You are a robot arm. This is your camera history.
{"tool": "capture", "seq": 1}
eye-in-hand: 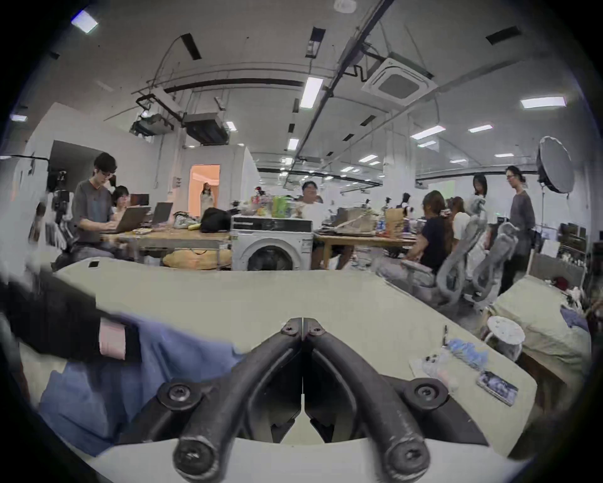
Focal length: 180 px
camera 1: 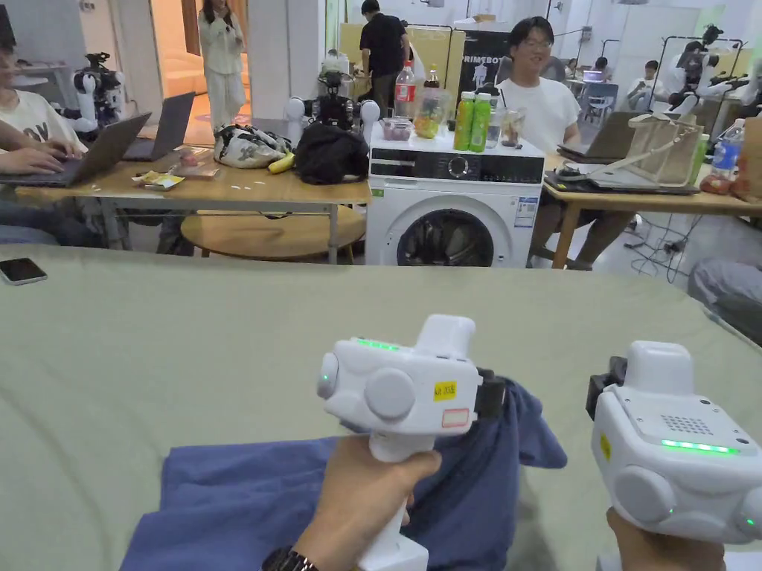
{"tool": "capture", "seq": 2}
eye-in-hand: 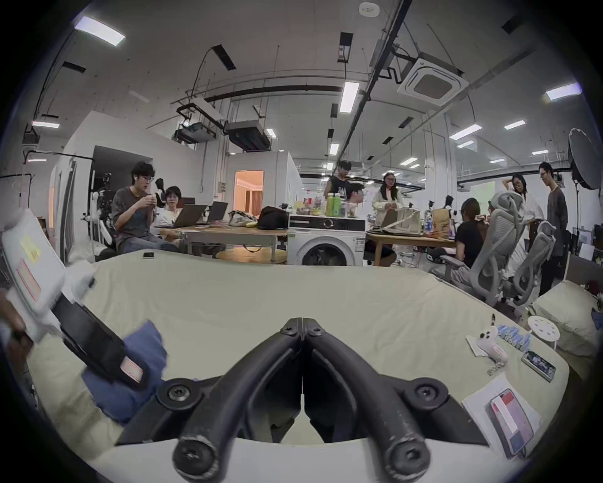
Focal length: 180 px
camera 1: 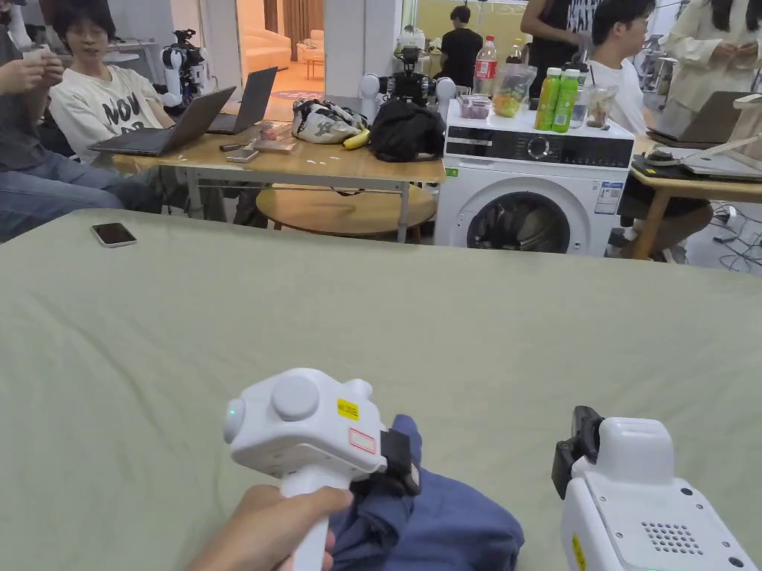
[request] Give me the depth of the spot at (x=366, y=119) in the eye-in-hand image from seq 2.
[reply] 19.5 ft or so.
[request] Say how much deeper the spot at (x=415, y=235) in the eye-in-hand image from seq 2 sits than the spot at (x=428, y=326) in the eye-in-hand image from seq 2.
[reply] It's 2.9 ft farther away.
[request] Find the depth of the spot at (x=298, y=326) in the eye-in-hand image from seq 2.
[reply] I'd say 0.3 ft.
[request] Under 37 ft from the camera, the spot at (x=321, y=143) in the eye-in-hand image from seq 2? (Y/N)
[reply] Y
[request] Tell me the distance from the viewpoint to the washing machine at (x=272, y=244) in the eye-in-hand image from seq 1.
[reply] Roughly 4.1 ft.
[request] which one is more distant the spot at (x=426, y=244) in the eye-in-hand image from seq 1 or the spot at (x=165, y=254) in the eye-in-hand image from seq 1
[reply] The spot at (x=165, y=254) in the eye-in-hand image from seq 1, by depth.
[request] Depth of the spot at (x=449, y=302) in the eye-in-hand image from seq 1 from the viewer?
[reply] It's roughly 3.1 ft from the lens.
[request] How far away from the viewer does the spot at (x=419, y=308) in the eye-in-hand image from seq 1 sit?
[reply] Somewhere near 1.9 ft.
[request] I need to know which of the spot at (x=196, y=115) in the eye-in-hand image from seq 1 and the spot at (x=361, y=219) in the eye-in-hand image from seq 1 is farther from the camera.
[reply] The spot at (x=196, y=115) in the eye-in-hand image from seq 1 is the farther one.
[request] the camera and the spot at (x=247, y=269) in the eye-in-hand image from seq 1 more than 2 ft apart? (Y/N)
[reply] Y
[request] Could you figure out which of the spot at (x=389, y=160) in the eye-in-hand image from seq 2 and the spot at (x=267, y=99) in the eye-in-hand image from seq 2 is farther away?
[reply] The spot at (x=389, y=160) in the eye-in-hand image from seq 2 is farther.
